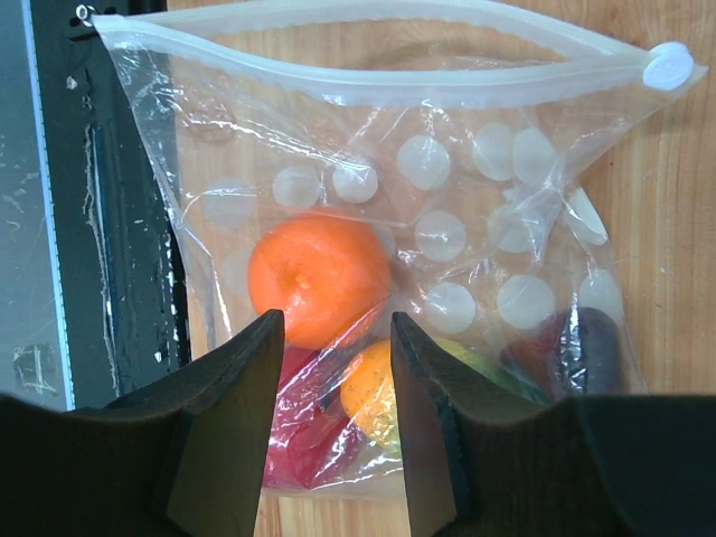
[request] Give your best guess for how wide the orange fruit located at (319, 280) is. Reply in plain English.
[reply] The breadth of the orange fruit located at (319, 280) is about 75 millimetres.
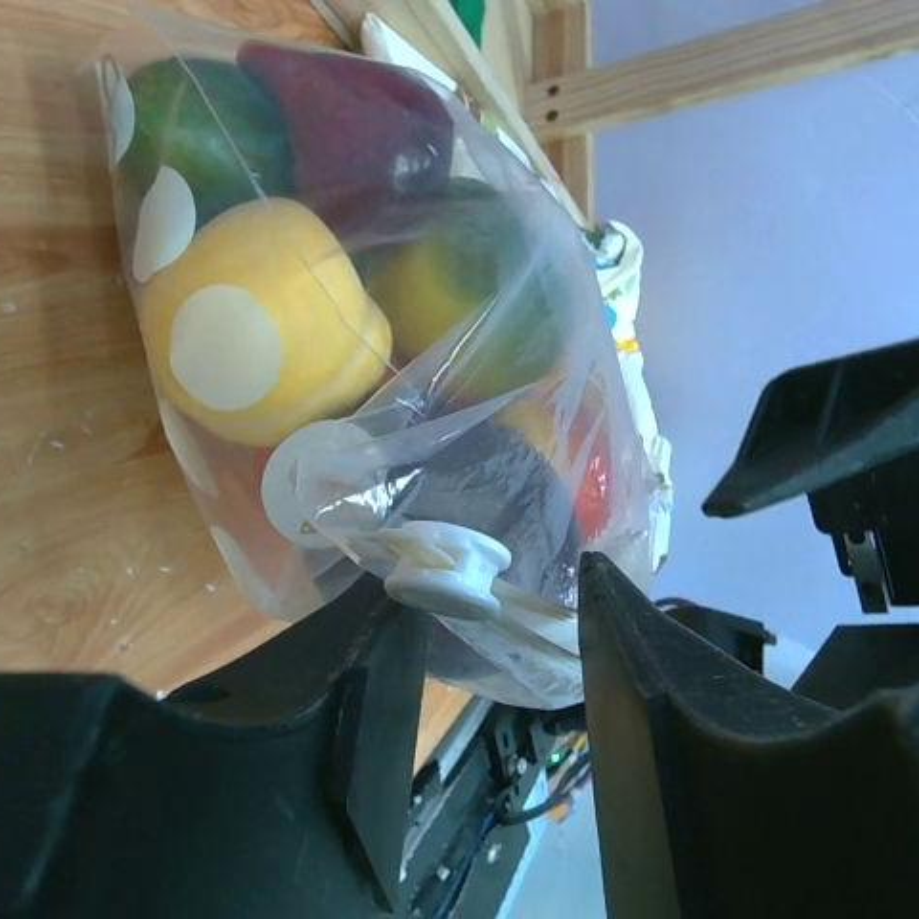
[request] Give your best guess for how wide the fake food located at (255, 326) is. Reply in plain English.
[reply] The breadth of the fake food located at (255, 326) is about 55 millimetres.
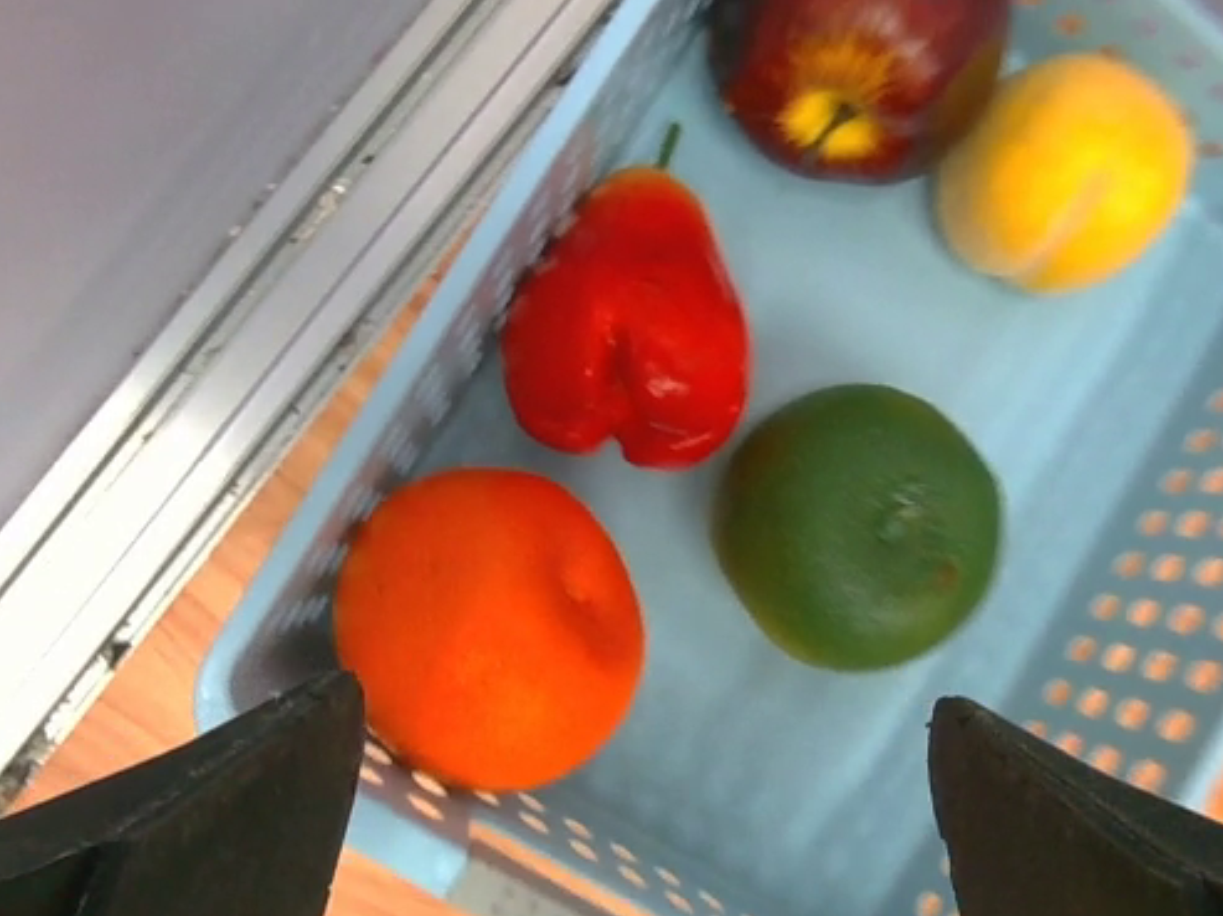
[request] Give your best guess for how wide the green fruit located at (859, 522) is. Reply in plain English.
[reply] The breadth of the green fruit located at (859, 522) is about 70 millimetres.
